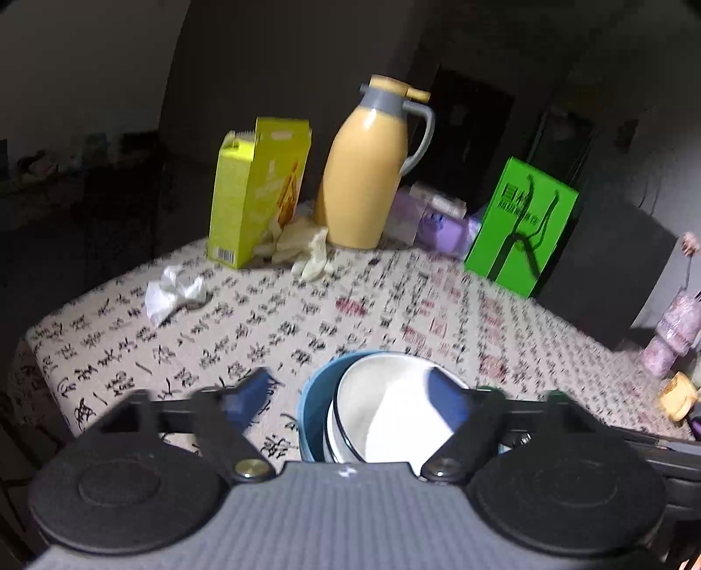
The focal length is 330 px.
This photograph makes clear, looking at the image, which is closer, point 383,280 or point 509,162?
point 383,280

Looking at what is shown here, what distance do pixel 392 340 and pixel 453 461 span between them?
0.347m

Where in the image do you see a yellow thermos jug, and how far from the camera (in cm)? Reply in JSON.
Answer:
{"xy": [368, 167], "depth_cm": 52.9}

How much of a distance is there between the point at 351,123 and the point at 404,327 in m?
0.359

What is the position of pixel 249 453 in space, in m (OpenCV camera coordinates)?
(-0.023, 0.037, 0.066)

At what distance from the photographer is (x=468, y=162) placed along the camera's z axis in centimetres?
380.2

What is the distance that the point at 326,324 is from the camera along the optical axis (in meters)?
0.395

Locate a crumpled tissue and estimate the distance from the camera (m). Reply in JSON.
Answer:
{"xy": [175, 294], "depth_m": 0.327}

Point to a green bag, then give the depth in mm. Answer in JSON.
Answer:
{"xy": [522, 224], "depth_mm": 638}

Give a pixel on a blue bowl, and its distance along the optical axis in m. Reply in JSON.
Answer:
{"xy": [313, 408], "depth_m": 0.203}

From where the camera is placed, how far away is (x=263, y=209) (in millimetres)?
443

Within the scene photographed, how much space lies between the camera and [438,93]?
3488mm

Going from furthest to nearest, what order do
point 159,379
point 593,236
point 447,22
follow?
point 447,22
point 593,236
point 159,379

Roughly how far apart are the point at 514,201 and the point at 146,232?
1.664m

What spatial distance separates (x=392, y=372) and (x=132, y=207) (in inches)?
74.38

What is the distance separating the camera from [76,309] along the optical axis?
268 millimetres

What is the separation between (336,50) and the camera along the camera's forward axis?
2.299m

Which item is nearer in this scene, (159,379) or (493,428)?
(493,428)

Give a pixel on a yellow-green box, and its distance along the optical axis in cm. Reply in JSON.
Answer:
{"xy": [259, 189], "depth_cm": 40.2}

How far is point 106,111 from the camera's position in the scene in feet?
5.101

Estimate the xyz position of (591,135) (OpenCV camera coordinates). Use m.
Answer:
(2.385, -1.545, 2.284)

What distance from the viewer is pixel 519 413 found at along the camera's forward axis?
8.4 cm
